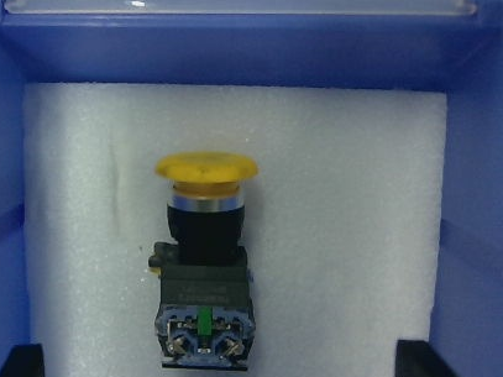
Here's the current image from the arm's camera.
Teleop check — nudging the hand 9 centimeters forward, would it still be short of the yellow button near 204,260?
no

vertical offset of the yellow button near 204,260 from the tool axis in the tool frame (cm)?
Should be 1.0 centimeters up.

